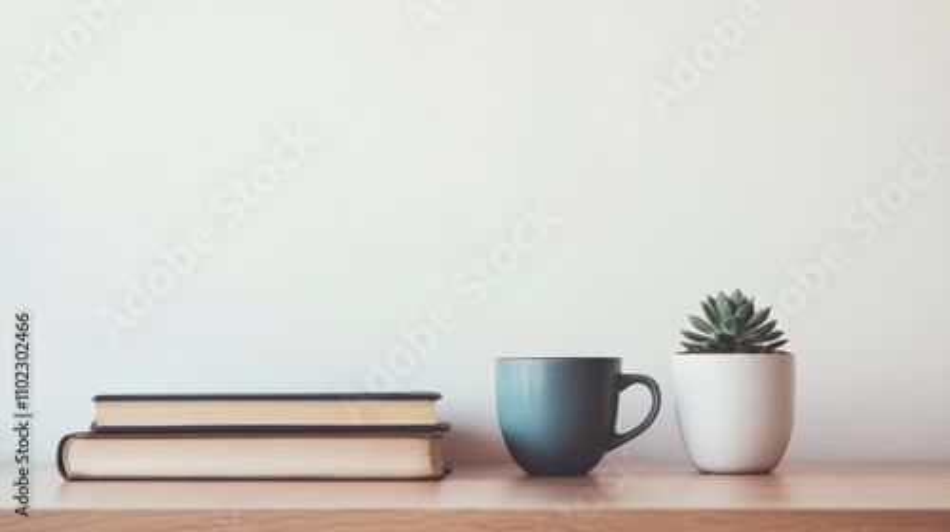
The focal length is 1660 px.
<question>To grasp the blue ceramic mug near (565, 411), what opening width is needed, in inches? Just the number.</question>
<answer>4.3</answer>
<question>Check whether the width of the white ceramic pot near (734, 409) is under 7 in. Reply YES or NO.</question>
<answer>YES</answer>
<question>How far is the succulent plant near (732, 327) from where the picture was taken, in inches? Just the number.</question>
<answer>46.1</answer>
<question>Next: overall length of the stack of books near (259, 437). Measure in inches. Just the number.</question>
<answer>10.3</answer>
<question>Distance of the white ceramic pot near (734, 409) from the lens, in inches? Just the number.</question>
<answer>45.7</answer>
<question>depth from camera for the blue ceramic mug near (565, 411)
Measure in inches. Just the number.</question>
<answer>45.1</answer>
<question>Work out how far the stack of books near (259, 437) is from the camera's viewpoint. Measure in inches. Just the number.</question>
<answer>44.5</answer>
